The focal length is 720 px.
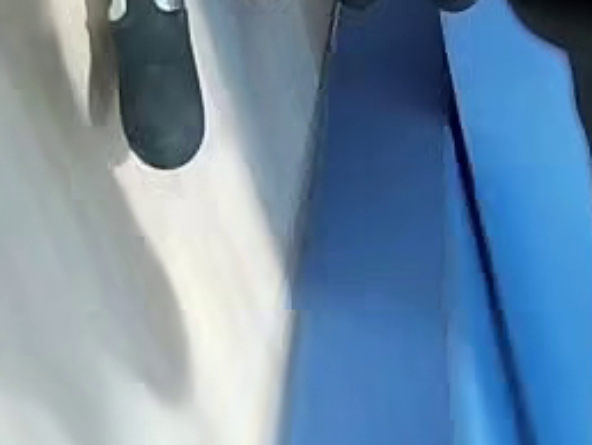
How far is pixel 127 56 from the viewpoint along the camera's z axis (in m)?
0.121

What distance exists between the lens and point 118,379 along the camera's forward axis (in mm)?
128

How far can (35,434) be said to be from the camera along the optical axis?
111 mm

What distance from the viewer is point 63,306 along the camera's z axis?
117 millimetres

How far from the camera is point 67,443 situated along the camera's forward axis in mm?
116

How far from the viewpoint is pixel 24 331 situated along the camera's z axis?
4.29 inches

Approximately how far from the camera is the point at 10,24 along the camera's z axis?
0.109m

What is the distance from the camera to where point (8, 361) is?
106 mm
